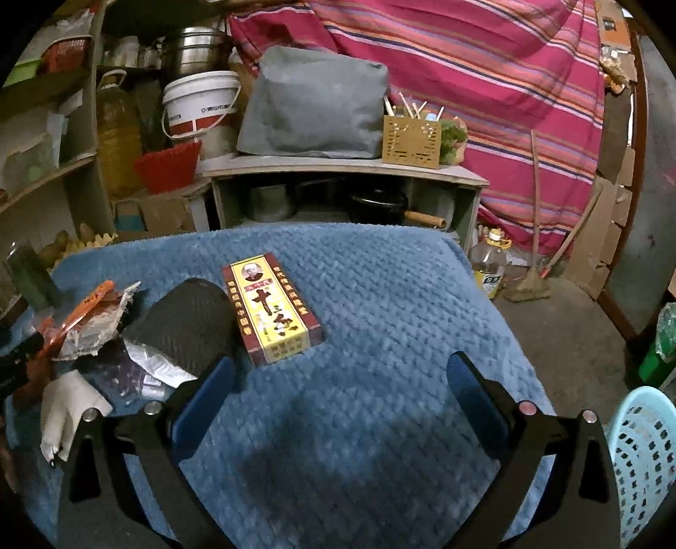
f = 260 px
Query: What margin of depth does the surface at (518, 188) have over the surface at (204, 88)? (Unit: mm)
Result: About 354 mm.
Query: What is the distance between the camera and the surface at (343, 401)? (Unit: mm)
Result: About 157 mm.
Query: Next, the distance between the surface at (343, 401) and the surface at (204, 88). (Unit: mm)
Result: About 924 mm.
